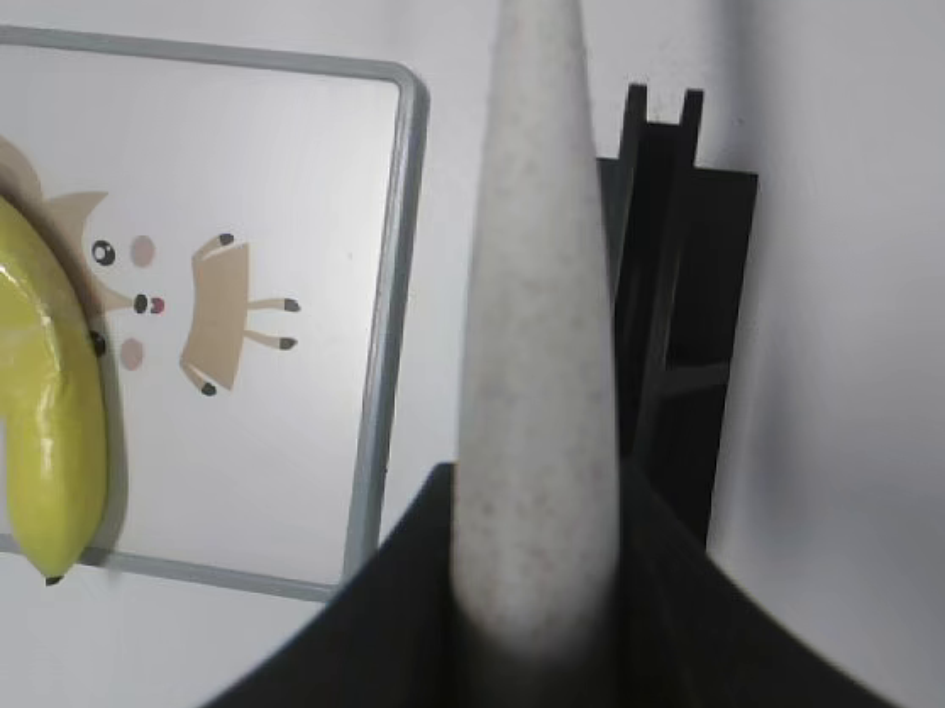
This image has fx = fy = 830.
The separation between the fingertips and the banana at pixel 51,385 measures 27.8 cm.
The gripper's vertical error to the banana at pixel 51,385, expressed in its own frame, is 7.2 cm down.
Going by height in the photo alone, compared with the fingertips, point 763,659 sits lower.
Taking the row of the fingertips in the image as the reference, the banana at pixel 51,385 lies above it.
